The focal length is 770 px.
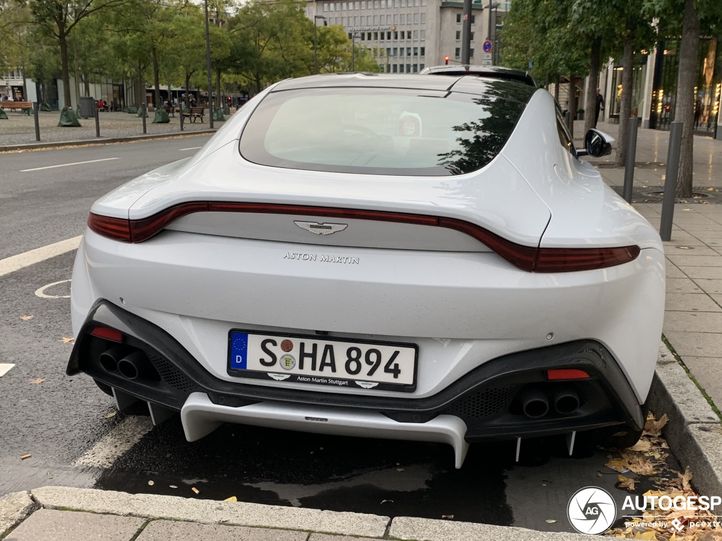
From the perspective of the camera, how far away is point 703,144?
23726 millimetres

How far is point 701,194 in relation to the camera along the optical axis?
10783mm

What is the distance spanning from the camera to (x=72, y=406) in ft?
11.7

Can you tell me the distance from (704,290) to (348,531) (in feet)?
12.8

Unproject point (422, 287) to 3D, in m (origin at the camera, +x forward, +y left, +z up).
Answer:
(2.32, -0.18, -0.05)

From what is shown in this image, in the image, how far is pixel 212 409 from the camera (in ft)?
8.32

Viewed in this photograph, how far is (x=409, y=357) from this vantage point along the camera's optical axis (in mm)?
2428

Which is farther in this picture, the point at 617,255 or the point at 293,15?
the point at 293,15

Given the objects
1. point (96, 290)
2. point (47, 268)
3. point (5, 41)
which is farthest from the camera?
point (5, 41)

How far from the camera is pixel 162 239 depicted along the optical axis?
102 inches

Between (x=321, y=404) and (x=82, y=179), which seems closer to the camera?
(x=321, y=404)

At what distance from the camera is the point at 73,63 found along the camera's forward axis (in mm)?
65026

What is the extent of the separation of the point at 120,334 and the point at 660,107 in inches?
1445

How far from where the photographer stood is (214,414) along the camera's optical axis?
255 centimetres

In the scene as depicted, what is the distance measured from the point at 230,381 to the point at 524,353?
37.5 inches

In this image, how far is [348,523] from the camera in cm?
232

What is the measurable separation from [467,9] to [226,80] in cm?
4560

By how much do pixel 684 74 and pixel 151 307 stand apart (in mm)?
9379

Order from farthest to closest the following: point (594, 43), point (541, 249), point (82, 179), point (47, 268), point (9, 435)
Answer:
point (594, 43) → point (82, 179) → point (47, 268) → point (9, 435) → point (541, 249)

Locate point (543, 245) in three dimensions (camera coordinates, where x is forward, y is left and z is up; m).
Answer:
(2.35, -0.55, 0.07)

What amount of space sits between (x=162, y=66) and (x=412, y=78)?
52789mm

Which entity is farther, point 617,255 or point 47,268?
point 47,268

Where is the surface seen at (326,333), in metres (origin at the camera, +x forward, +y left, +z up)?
(2.47, 0.11, -0.20)
